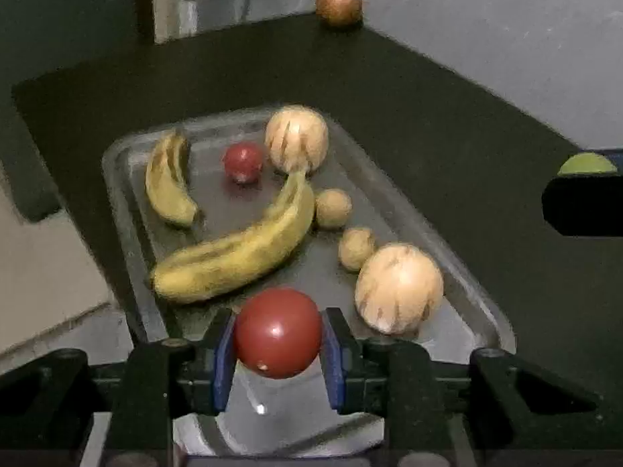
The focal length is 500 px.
Is pulling the reddish round fruit near 278,324 to the left in the photo a way to move it away from the pale round fruit near 401,285?
=> yes
From the camera's view, which side of the reddish round fruit near 278,324 faces away from the pale round fruit near 401,285, left or right, so a sideways reach there won't hit the pale round fruit near 401,285?
=> left
